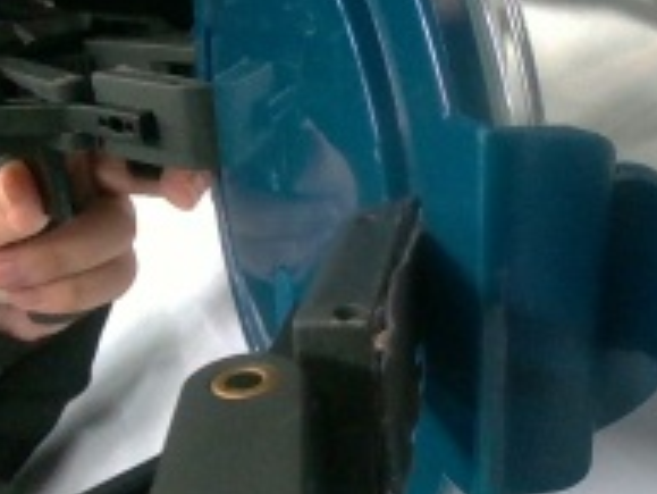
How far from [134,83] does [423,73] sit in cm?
13.8

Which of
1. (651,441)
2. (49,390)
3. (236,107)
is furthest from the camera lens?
(49,390)

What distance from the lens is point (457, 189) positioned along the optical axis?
0.085 metres

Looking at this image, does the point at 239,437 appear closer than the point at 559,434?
Yes

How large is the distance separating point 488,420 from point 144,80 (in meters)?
0.156

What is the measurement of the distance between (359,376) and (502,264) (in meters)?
0.022

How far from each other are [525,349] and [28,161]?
20.5 cm

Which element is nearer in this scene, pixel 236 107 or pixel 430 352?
pixel 430 352

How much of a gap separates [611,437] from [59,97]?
176 millimetres

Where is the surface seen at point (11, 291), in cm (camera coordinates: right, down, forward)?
(-10.8, 1.5, 28.2)

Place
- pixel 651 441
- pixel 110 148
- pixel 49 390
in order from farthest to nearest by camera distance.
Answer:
pixel 49 390 > pixel 110 148 > pixel 651 441

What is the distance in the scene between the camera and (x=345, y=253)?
3.32 inches

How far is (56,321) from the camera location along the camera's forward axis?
1.032 feet

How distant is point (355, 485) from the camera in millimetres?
75

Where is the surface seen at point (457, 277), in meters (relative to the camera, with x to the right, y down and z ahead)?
(0.016, 0.004, 0.088)

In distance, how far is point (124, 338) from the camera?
43.4cm

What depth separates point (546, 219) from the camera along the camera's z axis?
0.082m

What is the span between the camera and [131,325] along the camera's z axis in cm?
43.9

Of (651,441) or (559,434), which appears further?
(651,441)

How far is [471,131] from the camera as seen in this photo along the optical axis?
8.1 centimetres

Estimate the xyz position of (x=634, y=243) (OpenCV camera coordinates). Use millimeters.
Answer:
(40, 0, 91)

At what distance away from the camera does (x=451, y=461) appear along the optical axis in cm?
9.3
